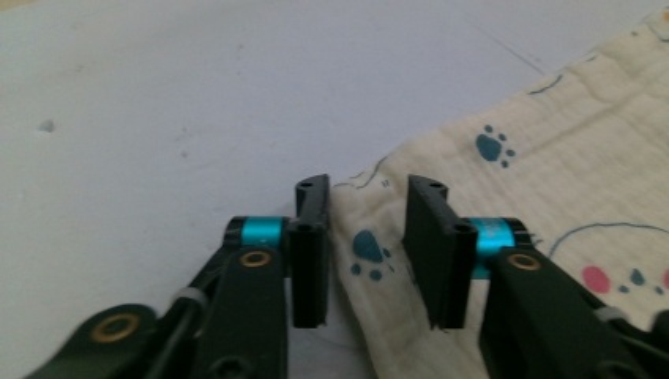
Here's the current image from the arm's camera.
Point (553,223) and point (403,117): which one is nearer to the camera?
Point (553,223).
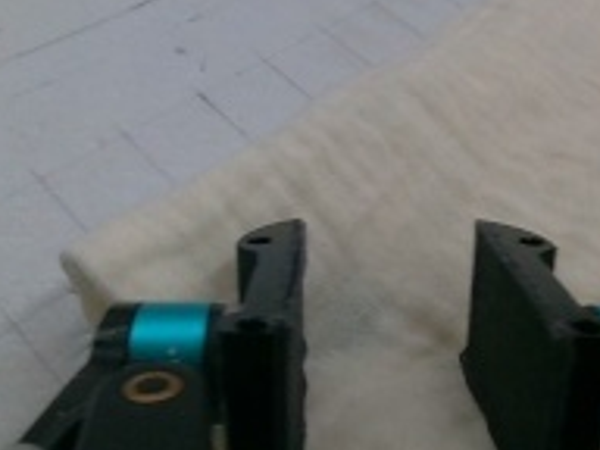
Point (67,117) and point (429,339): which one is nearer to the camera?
Point (429,339).
